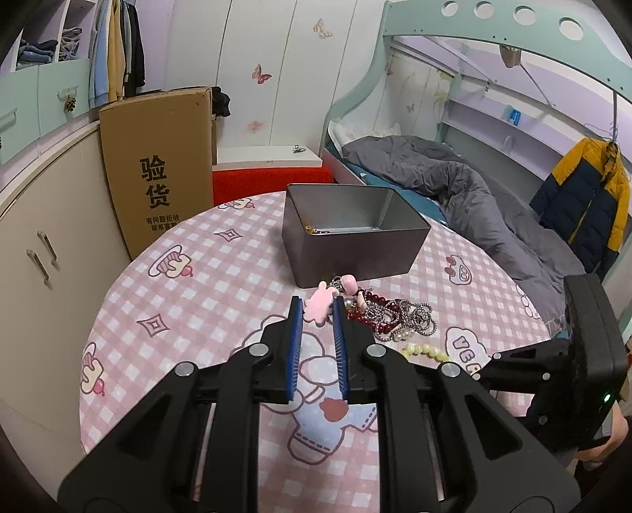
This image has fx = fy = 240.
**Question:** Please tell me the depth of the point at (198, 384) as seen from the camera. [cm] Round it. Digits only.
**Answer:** 6

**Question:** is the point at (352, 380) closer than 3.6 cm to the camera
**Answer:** no

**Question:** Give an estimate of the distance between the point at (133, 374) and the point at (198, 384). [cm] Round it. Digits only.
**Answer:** 14

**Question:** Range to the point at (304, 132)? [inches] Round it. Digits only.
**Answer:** 62

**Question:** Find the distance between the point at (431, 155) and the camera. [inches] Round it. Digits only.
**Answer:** 56

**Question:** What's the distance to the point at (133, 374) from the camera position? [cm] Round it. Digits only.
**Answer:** 13

